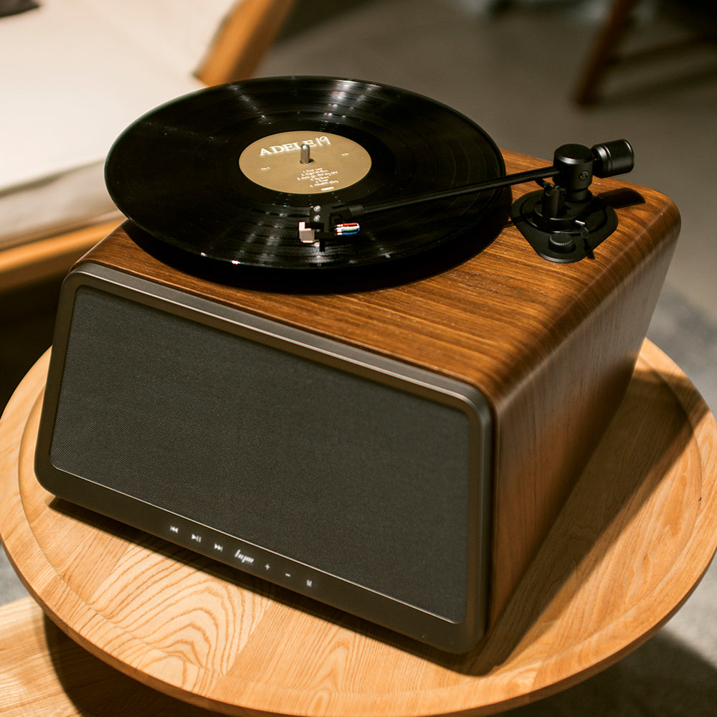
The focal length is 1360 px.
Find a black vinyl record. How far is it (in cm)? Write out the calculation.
Pixel: (260, 211)
Edges: (105, 177), (501, 174)
Apparent size = √((501 − 105)² + (177 − 174)²) = 396 px
Actual size ≈ 29.7 cm
Depth = focal length × actual size ÷ apparent size = 1360 × 29.7 ÷ 396 = 102.0 cm
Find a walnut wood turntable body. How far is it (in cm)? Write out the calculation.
Pixel: (498, 345)
Edges: (85, 259), (632, 367)
Apparent size = √((632 − 85)² + (367 − 259)²) = 558 px
Actual size ≈ 39.0 cm
Depth = focal length × actual size ÷ apparent size = 1360 × 39.0 ÷ 558 = 95.1 cm
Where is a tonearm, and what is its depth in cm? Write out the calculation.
Pixel: (531, 214)
Edges: (299, 225), (632, 168)
Apparent size = √((632 − 299)² + (225 − 168)²) = 338 px
Actual size ≈ 24.7 cm
Depth = focal length × actual size ÷ apparent size = 1360 × 24.7 ÷ 338 = 99.4 cm
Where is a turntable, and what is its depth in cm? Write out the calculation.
Pixel: (350, 344)
Edges: (53, 370), (651, 314)
Apparent size = √((651 − 53)² + (370 − 314)²) = 601 px
Actual size ≈ 42.8 cm
Depth = focal length × actual size ÷ apparent size = 1360 × 42.8 ÷ 601 = 96.9 cm
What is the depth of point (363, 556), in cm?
95.5
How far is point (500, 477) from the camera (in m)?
0.90
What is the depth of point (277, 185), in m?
1.01
